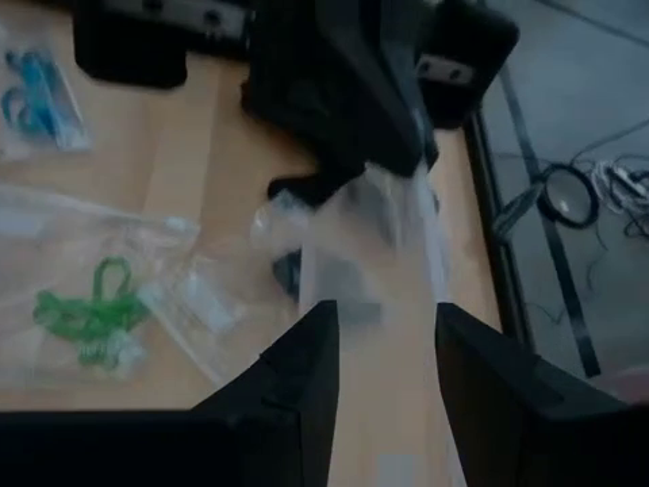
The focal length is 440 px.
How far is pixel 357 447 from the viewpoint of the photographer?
13.14 inches

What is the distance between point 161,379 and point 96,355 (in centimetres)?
4.5

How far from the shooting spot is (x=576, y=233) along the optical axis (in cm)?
164.7

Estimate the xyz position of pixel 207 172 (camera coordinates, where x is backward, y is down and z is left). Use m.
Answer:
(-0.396, -0.063, 0.104)

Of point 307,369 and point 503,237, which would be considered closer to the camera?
point 307,369

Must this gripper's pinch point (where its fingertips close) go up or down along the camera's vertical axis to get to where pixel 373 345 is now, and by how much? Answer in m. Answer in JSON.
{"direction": "down", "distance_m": 0.068}

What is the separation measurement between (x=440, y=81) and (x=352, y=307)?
0.210 m

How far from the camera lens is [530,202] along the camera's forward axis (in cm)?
47.7

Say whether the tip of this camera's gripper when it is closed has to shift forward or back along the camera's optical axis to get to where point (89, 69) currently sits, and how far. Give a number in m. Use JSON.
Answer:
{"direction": "forward", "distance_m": 0.047}

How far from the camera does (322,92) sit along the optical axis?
169mm

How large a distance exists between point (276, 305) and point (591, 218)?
1.724 metres

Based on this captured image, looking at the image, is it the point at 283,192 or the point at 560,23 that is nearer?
the point at 283,192

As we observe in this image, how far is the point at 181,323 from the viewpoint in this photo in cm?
32.6

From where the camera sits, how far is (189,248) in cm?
35.7

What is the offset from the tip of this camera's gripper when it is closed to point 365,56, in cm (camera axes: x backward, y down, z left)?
(-4.4, -8.4, 0.0)

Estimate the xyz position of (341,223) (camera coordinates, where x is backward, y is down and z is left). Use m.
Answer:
(-0.409, -0.018, -0.016)

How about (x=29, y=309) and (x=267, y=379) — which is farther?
(x=29, y=309)

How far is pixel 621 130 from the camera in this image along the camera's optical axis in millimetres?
2090

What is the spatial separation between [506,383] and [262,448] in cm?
3.9

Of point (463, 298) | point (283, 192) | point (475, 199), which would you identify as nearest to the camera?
point (283, 192)

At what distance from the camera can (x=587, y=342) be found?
142.6cm

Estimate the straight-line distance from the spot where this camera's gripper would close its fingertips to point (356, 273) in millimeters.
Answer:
266

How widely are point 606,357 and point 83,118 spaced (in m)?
1.633

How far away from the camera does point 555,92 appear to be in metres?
2.036

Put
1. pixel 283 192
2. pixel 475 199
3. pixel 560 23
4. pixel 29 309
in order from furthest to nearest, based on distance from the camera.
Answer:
1. pixel 560 23
2. pixel 475 199
3. pixel 283 192
4. pixel 29 309

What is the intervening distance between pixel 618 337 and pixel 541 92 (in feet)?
3.774

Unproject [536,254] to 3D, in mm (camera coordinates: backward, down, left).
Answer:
(-1525, 41, -748)
